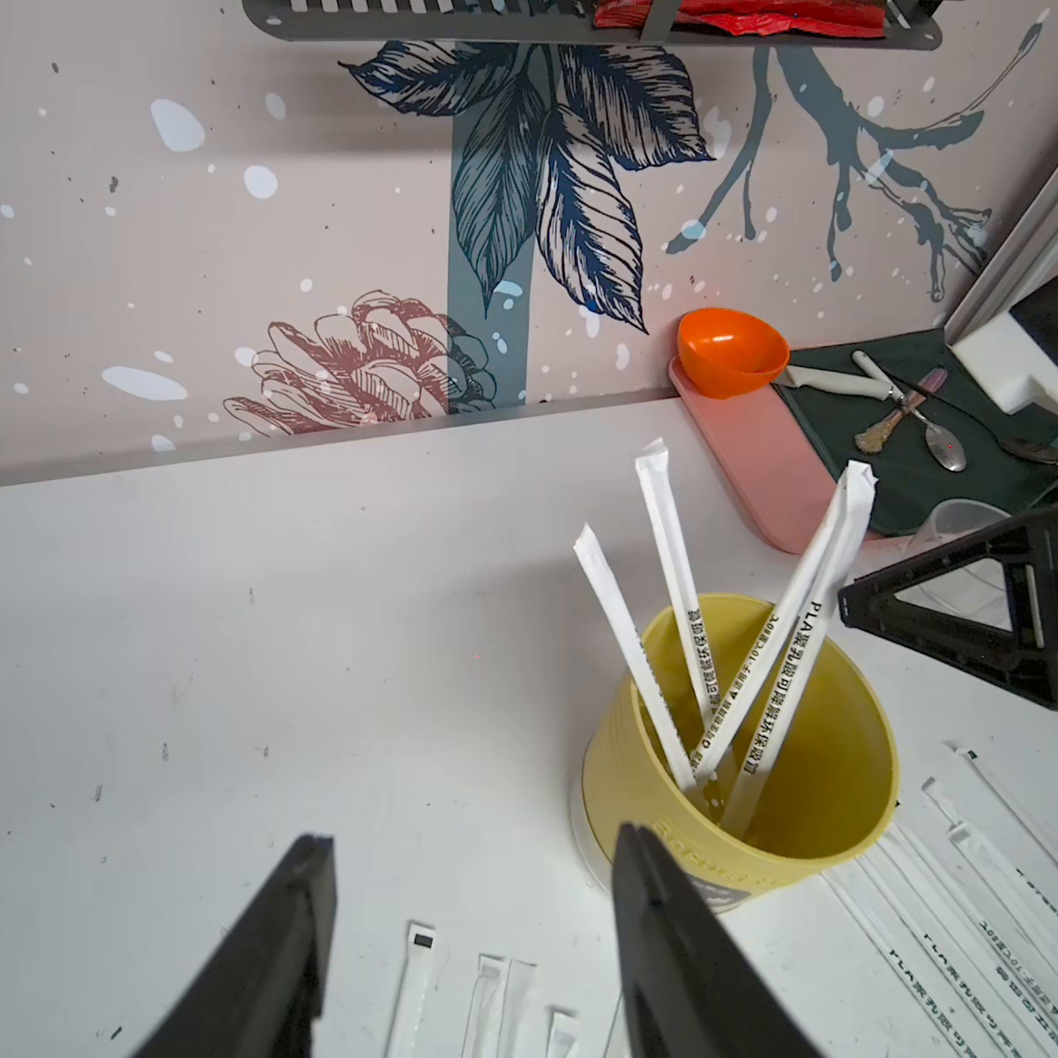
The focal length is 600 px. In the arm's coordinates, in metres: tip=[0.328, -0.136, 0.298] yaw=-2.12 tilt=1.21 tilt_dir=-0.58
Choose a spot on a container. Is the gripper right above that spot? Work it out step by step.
Container: pixel (830, 795)
Where the gripper would land: (432, 1018)
Gap right in the image ~ 0.183 m
Gap up in the image ~ 0.071 m
Image right, in the arm's axes = (cos(yaw), sin(yaw)) = (cos(-2.12), sin(-2.12)) = (-0.522, -0.853)
Image up, in the arm's axes = (-sin(yaw), cos(yaw)) = (0.853, -0.522)
Move = gap right * image right + gap up * image up = 0.183 * (-0.522, -0.853) + 0.071 * (0.853, -0.522) = (-0.035, -0.193) m
Target = tip + move = (0.328, -0.136) + (-0.035, -0.193) = (0.293, -0.329) m
Distance to move = sqrt((-0.035)**2 + (-0.193)**2) = 0.196 m
Lined up (within 0.02 m)? 0.196 >= 0.02, so no
